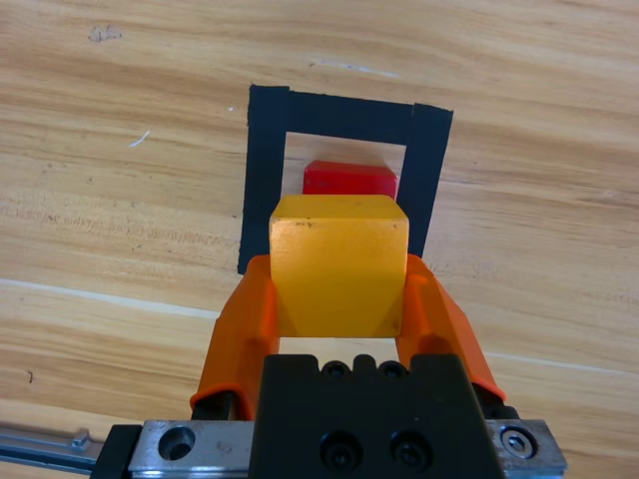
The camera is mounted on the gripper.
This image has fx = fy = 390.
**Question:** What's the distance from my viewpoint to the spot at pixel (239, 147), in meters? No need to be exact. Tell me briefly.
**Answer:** In this image, the depth of the spot at pixel (239, 147) is roughly 0.21m.

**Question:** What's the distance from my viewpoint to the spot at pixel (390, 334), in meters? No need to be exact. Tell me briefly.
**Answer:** In this image, the depth of the spot at pixel (390, 334) is roughly 0.13m.

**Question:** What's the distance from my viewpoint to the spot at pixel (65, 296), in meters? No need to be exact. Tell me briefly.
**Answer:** In this image, the depth of the spot at pixel (65, 296) is roughly 0.24m.

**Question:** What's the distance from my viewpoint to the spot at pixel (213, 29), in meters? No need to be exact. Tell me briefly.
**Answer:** In this image, the depth of the spot at pixel (213, 29) is roughly 0.19m.

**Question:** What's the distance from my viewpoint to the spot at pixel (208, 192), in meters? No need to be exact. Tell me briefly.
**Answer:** In this image, the depth of the spot at pixel (208, 192) is roughly 0.21m.

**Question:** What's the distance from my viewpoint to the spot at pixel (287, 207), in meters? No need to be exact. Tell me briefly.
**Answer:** In this image, the depth of the spot at pixel (287, 207) is roughly 0.13m.

